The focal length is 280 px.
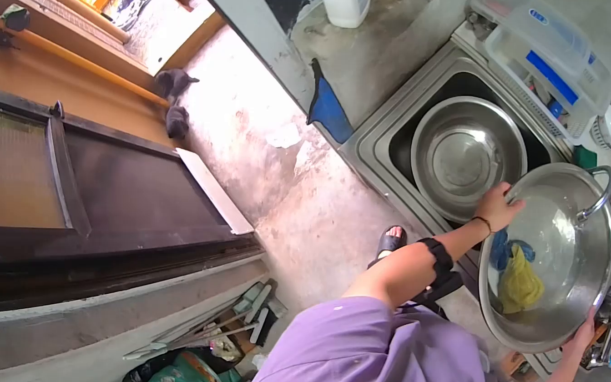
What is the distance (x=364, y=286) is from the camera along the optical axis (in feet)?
1.173

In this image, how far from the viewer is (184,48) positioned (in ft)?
5.918

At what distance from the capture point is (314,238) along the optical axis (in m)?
1.462

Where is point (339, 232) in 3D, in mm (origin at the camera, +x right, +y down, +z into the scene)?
(173, 214, 1434)

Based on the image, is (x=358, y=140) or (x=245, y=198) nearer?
(x=358, y=140)

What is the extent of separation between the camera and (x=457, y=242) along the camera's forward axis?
0.397m

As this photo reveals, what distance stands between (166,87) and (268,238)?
133.7 cm

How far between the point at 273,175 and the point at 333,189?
1.165 ft

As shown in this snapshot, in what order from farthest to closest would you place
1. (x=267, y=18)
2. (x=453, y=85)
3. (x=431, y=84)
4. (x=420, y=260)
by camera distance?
(x=453, y=85) > (x=431, y=84) > (x=420, y=260) > (x=267, y=18)

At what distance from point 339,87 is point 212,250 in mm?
883

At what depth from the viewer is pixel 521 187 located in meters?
0.445

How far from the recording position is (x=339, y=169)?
1.460m

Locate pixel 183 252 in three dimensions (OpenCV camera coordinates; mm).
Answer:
(-427, 215, 896)

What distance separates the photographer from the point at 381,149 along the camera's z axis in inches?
26.21

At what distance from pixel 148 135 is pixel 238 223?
0.737 metres

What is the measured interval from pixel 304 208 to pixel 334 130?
86.5 centimetres

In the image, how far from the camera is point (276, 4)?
304 millimetres

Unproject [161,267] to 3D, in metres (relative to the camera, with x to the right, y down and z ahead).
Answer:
(-0.451, 0.241, 0.775)

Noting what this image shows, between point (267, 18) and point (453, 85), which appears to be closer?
point (267, 18)

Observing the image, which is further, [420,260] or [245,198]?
[245,198]

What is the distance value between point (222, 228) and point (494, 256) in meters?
1.181

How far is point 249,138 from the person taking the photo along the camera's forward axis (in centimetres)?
164.4

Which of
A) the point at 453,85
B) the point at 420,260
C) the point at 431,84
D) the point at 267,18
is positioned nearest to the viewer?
the point at 267,18
